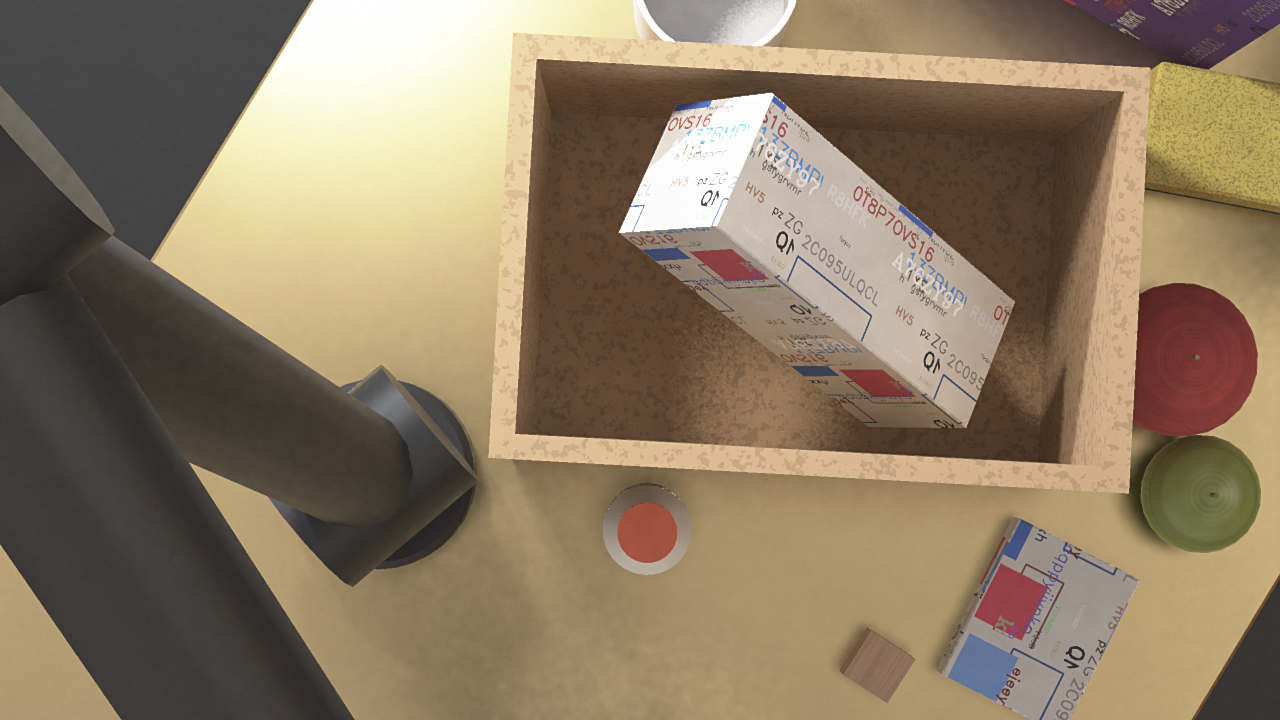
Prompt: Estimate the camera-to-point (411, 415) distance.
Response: 4.5 feet.

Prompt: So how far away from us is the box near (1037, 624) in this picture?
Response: 4.9 feet.

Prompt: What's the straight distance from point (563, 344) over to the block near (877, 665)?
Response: 0.8 feet.

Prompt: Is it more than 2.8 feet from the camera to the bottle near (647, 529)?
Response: Yes.

